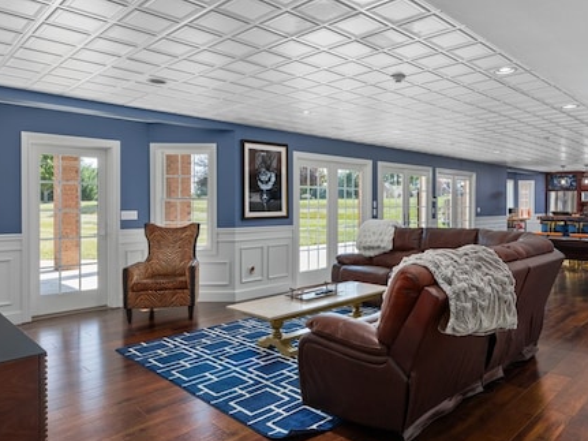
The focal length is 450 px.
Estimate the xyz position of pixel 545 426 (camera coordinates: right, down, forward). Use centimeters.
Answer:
(142, 116, 247)

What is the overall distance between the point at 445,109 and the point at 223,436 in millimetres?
3943

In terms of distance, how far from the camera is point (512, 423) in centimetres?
252

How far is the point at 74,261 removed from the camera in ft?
18.4

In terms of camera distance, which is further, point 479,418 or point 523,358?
point 523,358

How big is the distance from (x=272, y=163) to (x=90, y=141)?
2.25 m

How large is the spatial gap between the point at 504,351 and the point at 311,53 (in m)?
2.50

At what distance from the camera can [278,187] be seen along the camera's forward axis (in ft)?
21.5

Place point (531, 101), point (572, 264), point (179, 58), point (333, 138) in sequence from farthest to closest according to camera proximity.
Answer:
point (572, 264) → point (333, 138) → point (531, 101) → point (179, 58)

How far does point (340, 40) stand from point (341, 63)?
0.49m

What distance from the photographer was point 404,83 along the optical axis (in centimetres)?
392

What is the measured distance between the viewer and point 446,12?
2.34 metres

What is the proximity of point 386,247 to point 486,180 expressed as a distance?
663 centimetres

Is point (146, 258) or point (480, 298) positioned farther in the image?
point (146, 258)

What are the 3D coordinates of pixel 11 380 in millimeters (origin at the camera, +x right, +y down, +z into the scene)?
(-1035, 588, 1828)

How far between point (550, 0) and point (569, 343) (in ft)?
10.1

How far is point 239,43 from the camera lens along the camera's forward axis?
120 inches

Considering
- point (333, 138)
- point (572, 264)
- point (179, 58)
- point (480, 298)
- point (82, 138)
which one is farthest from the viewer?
point (572, 264)

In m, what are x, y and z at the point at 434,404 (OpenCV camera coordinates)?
(0.80, 1.04, 2.53)

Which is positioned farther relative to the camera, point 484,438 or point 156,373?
point 156,373

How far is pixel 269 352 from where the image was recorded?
3.89 m

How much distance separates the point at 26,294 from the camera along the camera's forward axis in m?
5.18

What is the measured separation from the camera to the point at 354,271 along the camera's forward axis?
5.66 metres
